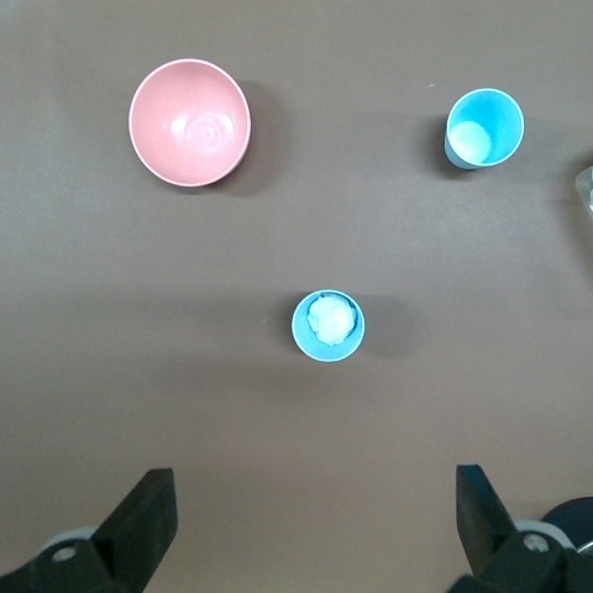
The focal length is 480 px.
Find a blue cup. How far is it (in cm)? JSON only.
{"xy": [484, 132], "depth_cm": 54.8}
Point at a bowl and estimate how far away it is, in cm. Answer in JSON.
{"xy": [188, 111], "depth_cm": 55.1}
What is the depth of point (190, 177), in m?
0.547
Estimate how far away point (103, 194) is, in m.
0.578
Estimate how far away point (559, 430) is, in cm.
58.6
